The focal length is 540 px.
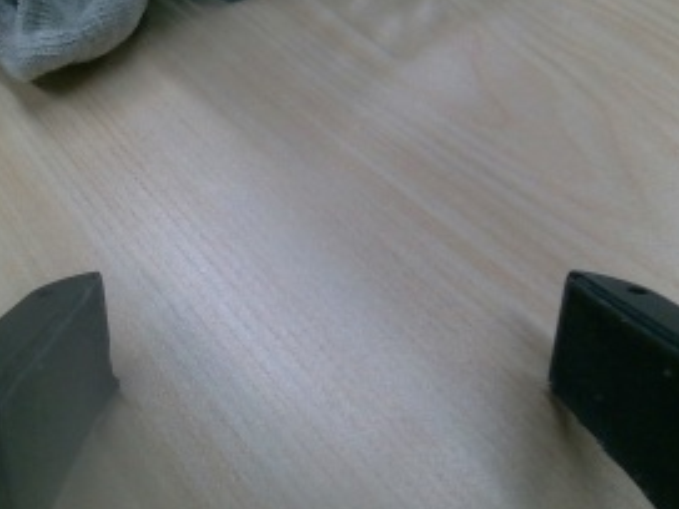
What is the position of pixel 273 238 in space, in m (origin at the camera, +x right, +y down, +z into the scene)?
(-0.014, -0.003, 0.114)

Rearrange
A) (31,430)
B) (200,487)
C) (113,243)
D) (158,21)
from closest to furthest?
(31,430)
(200,487)
(113,243)
(158,21)

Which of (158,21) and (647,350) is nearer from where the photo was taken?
(647,350)

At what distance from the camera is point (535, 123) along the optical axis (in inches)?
5.33

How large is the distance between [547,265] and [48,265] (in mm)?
103

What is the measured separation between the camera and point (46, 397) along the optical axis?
60mm

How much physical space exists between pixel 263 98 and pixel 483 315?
7.3 centimetres

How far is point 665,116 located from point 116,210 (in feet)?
0.430

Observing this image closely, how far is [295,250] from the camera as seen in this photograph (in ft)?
0.369

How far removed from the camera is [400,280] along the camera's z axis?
11.1 centimetres

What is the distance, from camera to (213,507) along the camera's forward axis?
8.7cm

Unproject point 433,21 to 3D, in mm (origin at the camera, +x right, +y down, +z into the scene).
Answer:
(25, -63, 151)

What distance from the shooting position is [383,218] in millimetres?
118

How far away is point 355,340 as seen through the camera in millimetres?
104

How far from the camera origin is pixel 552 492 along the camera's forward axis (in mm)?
93

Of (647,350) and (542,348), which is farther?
(542,348)

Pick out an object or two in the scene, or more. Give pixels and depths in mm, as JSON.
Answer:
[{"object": "grey sock", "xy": [46, 11], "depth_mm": 124}]

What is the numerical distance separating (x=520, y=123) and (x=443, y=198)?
0.030 meters
